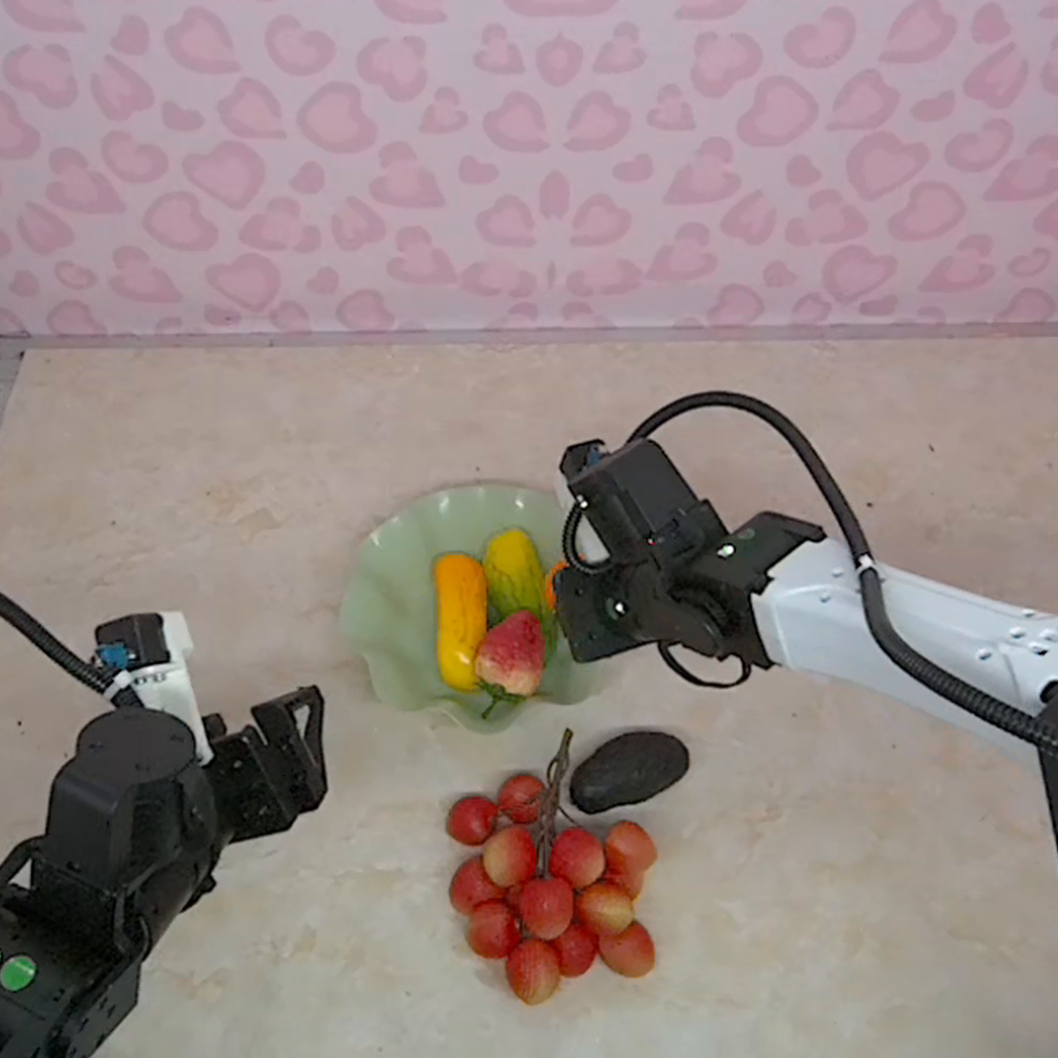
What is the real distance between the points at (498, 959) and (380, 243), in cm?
65.9
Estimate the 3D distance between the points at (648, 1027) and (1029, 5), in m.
0.845
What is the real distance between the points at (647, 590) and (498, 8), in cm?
51.9
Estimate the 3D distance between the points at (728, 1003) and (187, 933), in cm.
37.8
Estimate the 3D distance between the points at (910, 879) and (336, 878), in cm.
41.8
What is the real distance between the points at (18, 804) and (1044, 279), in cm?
107.2
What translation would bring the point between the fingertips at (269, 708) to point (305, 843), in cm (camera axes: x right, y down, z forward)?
0.6, 12.4, 11.0
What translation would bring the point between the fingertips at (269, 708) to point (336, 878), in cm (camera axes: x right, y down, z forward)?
3.2, 14.3, 9.3
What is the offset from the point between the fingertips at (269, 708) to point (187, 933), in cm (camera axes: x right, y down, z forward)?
-6.9, 17.2, 6.4
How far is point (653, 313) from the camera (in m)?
1.248
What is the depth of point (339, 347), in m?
1.236
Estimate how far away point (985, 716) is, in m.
0.474
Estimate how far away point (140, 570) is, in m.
1.064
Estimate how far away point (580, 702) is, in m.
0.928
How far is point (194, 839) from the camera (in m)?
0.610
